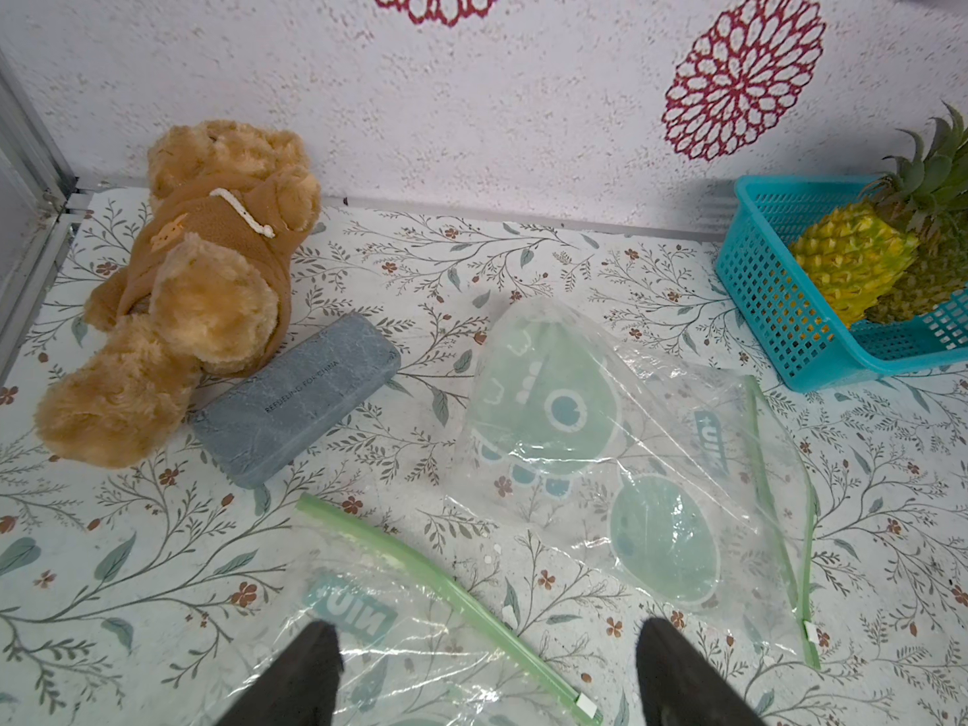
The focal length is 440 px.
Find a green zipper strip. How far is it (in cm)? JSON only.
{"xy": [312, 506], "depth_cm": 34.6}
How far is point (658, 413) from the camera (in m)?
0.458
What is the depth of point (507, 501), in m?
0.385
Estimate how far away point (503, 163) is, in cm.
54.2
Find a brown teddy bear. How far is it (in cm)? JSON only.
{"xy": [194, 308], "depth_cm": 23.8}
